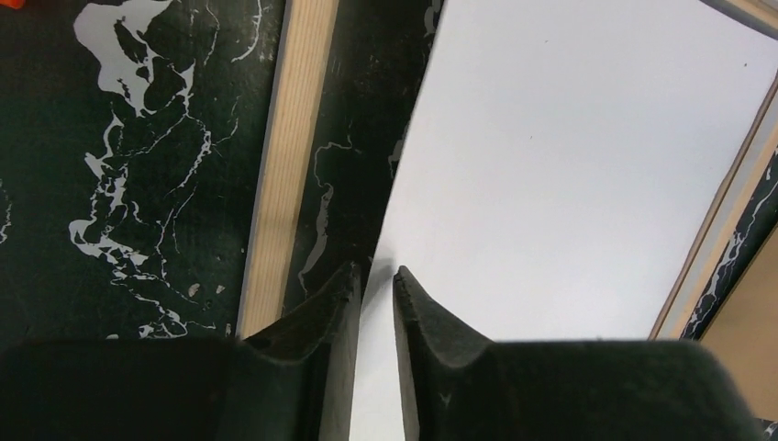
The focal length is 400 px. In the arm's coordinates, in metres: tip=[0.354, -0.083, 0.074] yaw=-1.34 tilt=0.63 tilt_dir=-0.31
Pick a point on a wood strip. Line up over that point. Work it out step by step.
Wood strip: at (757, 149)
Going straight down, the gripper lands at: (336, 222)
Offset right in the image ≈ 0.296 m
Offset up in the image ≈ 0.025 m
Image right, in the arm's axes = (cos(yaw), sin(yaw)) = (cos(-1.34), sin(-1.34)) = (0.229, -0.973)
Image up, in the arm's axes = (-sin(yaw), cos(yaw)) = (0.973, 0.229)
Move = offset right × image right + offset up × image up = 0.296 × (0.229, -0.973) + 0.025 × (0.973, 0.229) = (0.092, -0.282) m
Goal = tip + move = (0.354, -0.083) + (0.092, -0.282) = (0.446, -0.365) m
Distance to move = √(0.092² + (-0.282)²) = 0.297 m
Already lined up (within 0.02 m)? 0.297 ≥ 0.02, so no
